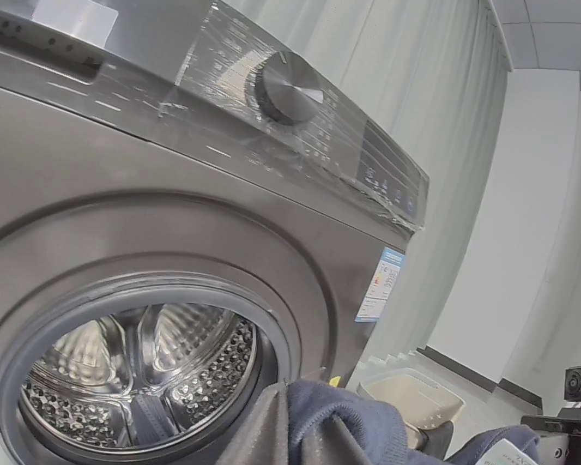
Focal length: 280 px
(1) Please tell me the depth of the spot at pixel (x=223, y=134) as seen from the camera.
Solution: 206mm, roughly.
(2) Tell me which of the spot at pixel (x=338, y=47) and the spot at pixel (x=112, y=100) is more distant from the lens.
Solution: The more distant is the spot at pixel (x=338, y=47).
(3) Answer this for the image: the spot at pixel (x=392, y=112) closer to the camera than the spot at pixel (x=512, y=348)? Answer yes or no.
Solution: Yes.
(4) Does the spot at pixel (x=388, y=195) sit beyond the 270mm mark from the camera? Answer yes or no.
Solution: Yes.
